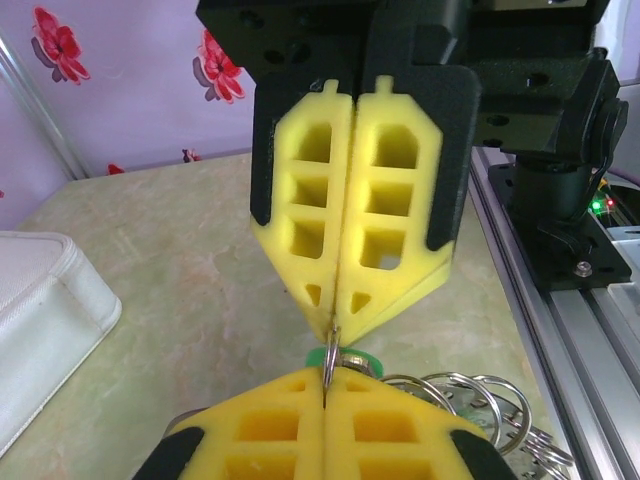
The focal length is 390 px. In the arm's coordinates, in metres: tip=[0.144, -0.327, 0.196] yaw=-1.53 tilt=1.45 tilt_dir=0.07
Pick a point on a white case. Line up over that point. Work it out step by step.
White case: pixel (58, 309)
Spot straight below the gripper: below the image
Offset right in the image ≈ -0.265 m
Offset up in the image ≈ 0.173 m
Image right, in the arm's axes = (cos(yaw), sin(yaw)) = (cos(-1.53), sin(-1.53)) = (0.041, -0.999)
Image up, in the arm's axes = (-sin(yaw), cos(yaw)) = (0.999, 0.041)
Move = offset right × image right + offset up × image up = -0.265 × (0.041, -0.999) + 0.173 × (0.999, 0.041) = (0.162, 0.272) m
Goal = tip + move = (0.144, -0.327) + (0.162, 0.272) = (0.306, -0.055) m
Length of the move = √(0.162² + 0.272²) = 0.317 m
Already lined up (within 0.02 m)? 0.317 ≥ 0.02, so no
